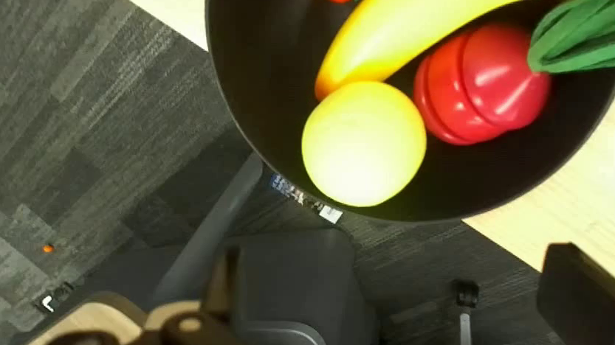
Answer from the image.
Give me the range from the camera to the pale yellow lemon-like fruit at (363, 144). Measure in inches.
Close to 10.2 in.
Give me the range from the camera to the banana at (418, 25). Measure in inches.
Close to 9.6 in.
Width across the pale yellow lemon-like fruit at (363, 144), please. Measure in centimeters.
6.4 cm wide.
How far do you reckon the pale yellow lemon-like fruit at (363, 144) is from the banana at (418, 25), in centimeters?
approx 5.8 cm
